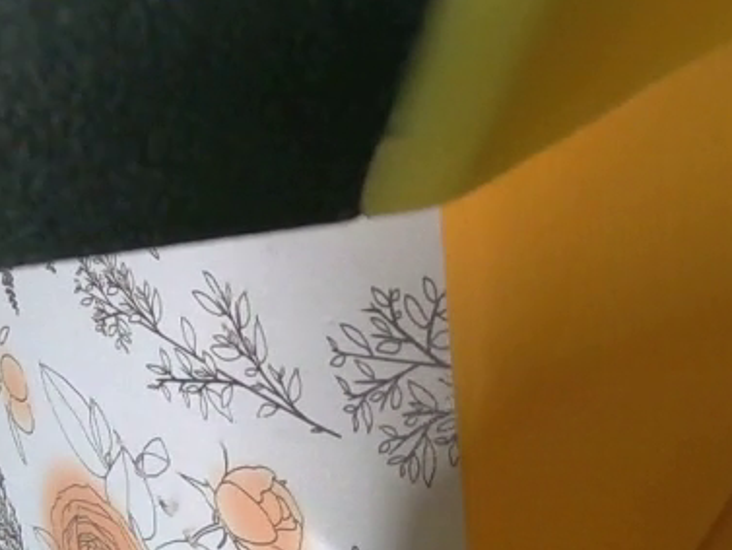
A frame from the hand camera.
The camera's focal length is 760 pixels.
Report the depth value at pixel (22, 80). 3cm
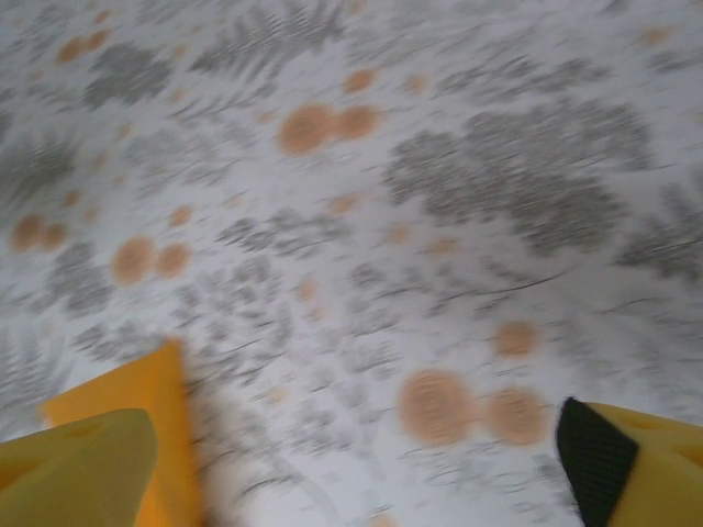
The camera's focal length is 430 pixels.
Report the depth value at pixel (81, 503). 7cm
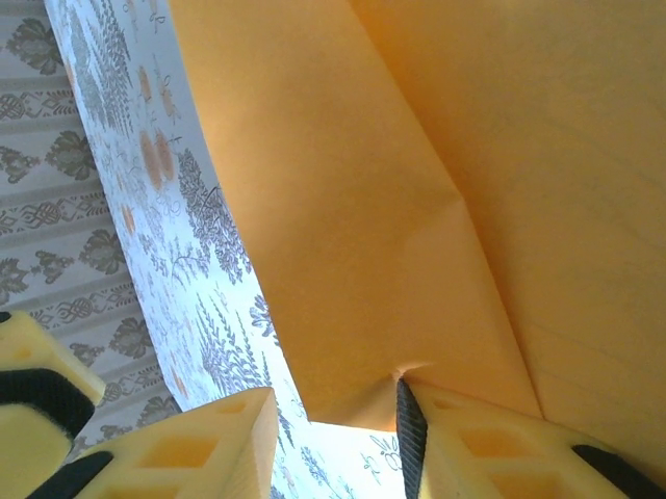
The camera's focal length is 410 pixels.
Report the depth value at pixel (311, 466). 18cm
